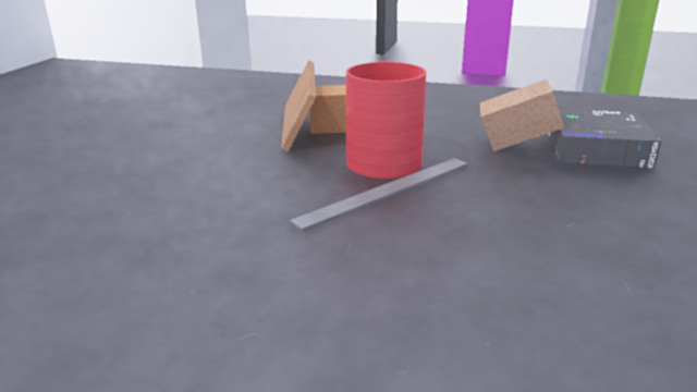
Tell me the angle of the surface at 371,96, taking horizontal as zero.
90°.
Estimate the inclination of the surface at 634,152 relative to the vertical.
0°.
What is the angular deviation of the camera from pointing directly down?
64°.
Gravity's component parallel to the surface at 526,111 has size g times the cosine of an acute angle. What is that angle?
0°.
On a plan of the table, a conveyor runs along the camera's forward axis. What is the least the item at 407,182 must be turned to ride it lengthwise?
51°.
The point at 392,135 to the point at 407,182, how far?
2 inches.
